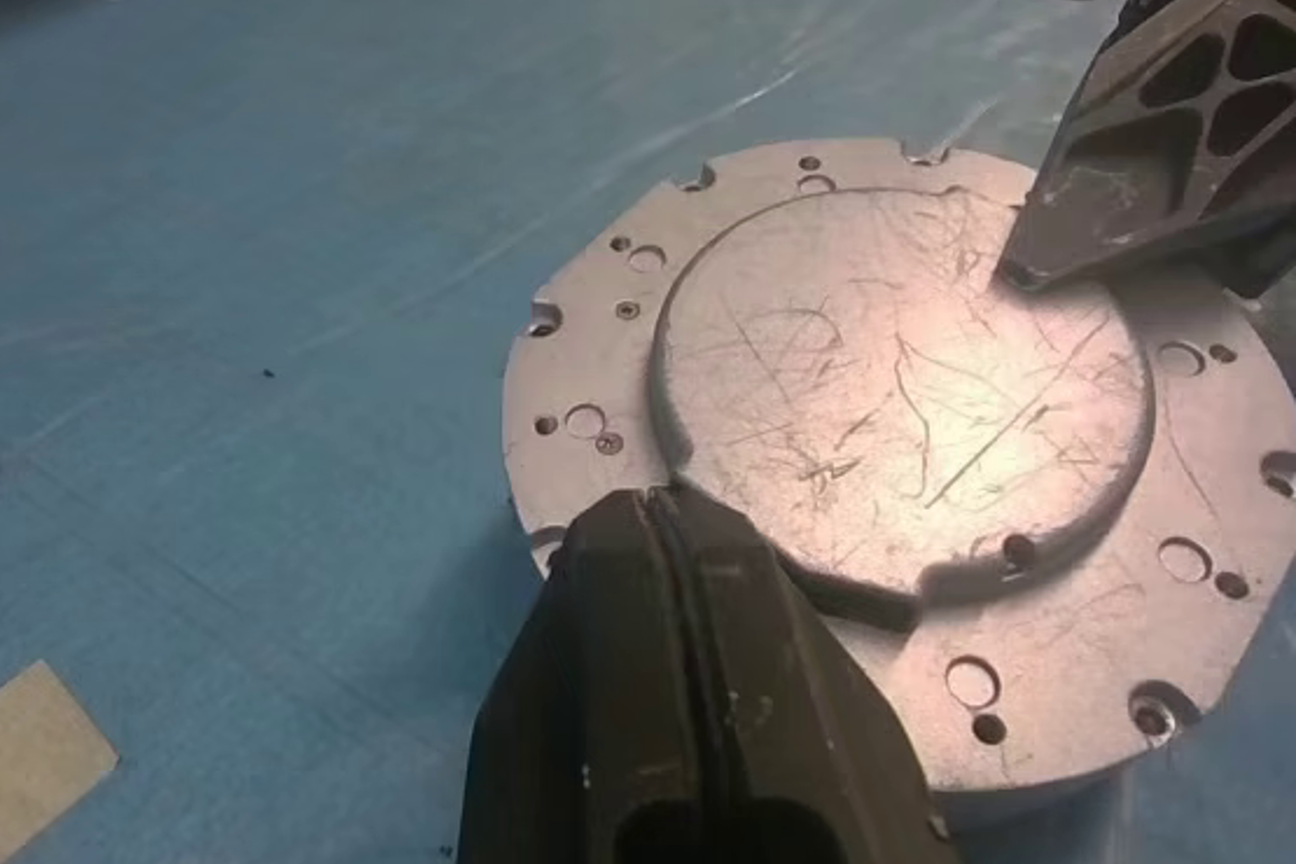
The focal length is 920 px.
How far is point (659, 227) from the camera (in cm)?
13.5
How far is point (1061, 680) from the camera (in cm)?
9.0
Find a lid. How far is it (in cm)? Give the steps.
Position in the image: (900, 374)
Edges: (578, 254), (1252, 633)
Apparent size = √((1252 − 578)² + (633 − 254)²) = 773 px
Real size ≈ 9.2 cm
Depth = focal length × real size ÷ apparent size = 920 × 9.2 ÷ 773 = 10.9 cm
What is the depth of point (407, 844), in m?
0.113
